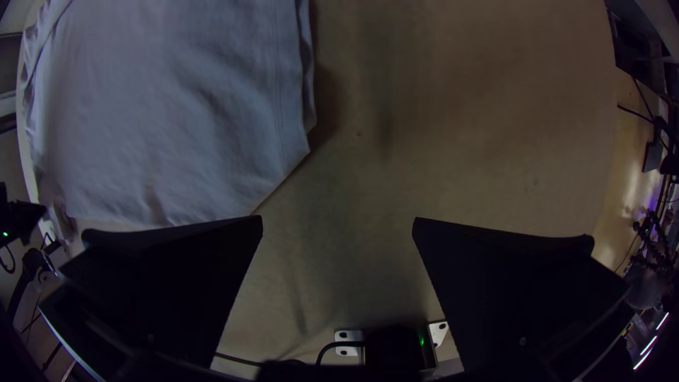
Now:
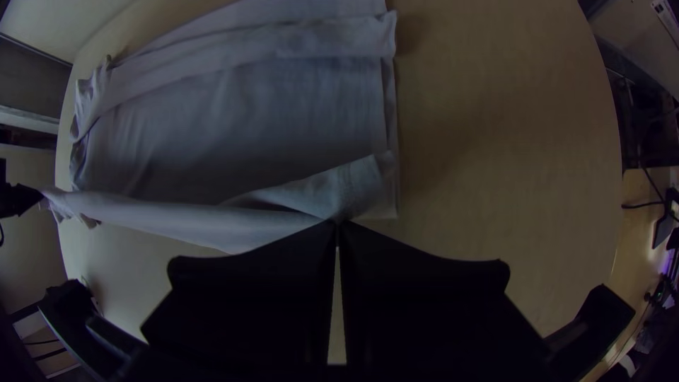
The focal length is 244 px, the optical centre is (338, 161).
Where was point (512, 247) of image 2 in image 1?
[481, 52]
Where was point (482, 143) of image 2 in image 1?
out of view
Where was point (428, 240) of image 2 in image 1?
[350, 27]
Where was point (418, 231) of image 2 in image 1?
[334, 15]
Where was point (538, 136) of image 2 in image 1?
out of view
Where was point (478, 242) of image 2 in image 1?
[427, 34]
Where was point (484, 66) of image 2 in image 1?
out of view
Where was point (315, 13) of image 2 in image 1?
out of view
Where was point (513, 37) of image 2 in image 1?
out of view
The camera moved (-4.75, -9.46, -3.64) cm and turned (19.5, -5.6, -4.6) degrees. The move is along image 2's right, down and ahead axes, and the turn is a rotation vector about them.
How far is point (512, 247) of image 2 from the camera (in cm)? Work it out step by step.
Same point in image 1: (481, 52)
Lens distortion: too large to triangulate
Depth by eye ≈ 16.6 cm
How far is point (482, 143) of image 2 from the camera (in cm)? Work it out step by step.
Same point in image 1: out of view, so can't triangulate
Depth by eye ≈ 17.8 cm
